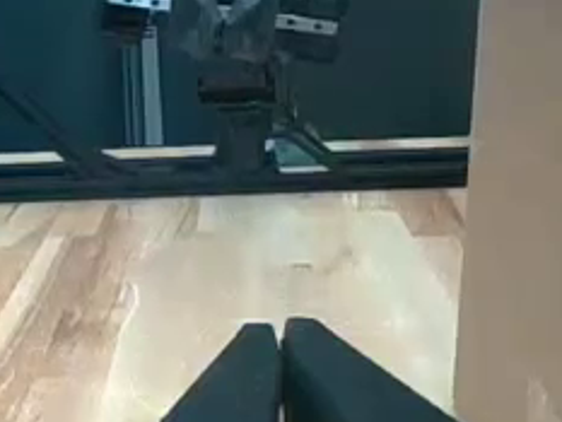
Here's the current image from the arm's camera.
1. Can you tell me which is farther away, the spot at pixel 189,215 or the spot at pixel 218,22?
the spot at pixel 189,215
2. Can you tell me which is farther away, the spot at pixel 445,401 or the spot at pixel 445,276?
the spot at pixel 445,276
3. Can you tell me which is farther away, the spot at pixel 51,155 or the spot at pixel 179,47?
the spot at pixel 51,155
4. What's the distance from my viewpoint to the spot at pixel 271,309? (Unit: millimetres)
537 millimeters
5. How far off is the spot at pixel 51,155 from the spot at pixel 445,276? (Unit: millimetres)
469 millimeters
